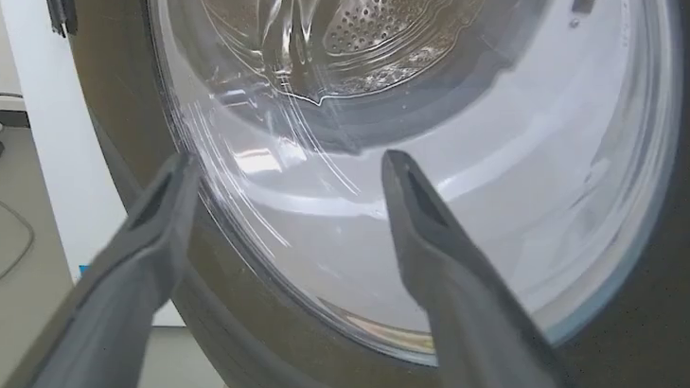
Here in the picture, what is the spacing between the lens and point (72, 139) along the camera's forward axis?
43.1 cm

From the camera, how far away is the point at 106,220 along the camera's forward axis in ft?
1.642

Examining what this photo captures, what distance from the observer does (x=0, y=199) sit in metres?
0.808

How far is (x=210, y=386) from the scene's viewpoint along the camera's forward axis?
0.596 meters

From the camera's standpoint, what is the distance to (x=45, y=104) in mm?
405
